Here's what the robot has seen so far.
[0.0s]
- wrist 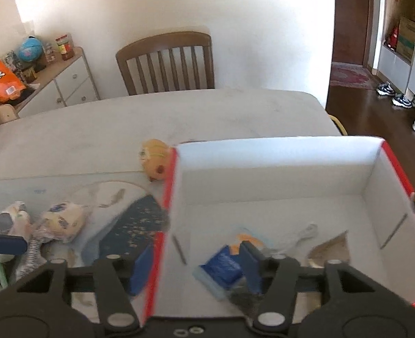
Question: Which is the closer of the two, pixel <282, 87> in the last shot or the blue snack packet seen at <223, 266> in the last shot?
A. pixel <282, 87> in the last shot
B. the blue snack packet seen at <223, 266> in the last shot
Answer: B

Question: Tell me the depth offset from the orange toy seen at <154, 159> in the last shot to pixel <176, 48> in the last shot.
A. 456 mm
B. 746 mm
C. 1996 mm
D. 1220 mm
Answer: B

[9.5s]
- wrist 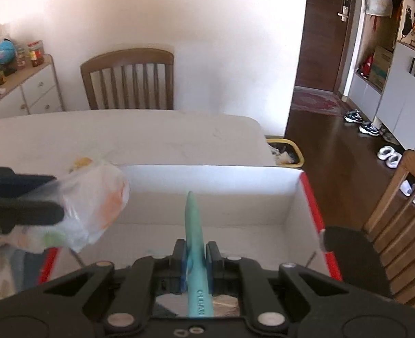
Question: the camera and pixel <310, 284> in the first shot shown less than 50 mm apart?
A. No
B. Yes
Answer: A

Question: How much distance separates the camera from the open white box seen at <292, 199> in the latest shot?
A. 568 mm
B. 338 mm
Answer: B

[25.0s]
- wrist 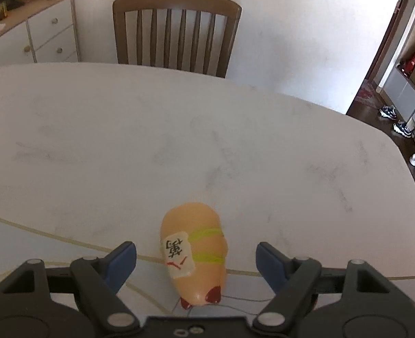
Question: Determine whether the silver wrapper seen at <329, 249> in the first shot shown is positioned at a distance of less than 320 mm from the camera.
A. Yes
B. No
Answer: A

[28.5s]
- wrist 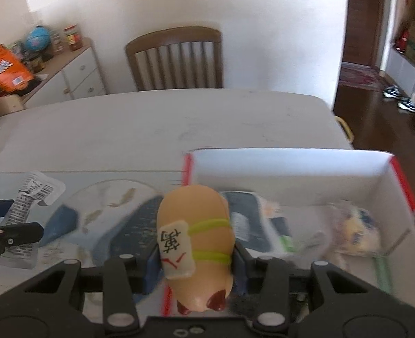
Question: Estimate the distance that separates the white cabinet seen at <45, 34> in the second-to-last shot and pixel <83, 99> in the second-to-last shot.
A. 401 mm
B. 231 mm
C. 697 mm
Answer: C

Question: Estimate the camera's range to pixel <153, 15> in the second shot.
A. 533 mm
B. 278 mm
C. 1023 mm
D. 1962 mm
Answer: C

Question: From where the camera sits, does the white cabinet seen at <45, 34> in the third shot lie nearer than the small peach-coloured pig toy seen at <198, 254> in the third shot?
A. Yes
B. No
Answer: B

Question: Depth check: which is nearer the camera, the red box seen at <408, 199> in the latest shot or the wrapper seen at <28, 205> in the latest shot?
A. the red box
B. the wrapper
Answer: B

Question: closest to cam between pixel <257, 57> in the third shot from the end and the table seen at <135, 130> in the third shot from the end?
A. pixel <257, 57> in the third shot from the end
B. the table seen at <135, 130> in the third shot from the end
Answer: B

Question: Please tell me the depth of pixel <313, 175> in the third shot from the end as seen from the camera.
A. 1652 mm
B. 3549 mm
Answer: A

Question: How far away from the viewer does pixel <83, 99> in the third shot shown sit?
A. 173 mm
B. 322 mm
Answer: B

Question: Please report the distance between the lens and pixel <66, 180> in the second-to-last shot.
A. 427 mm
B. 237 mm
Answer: B

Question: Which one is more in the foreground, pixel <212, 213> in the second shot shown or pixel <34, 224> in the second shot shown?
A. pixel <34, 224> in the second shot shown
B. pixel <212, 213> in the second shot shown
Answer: A

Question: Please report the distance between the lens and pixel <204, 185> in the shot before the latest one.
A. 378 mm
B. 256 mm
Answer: B

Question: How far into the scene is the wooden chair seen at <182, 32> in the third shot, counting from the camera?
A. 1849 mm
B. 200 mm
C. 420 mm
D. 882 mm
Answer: D

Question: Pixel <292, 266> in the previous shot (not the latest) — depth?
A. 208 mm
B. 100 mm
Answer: B

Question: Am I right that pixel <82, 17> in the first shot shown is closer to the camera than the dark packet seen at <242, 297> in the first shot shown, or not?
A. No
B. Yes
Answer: A

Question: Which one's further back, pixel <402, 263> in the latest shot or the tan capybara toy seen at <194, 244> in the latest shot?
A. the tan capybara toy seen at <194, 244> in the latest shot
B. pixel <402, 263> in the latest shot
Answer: B

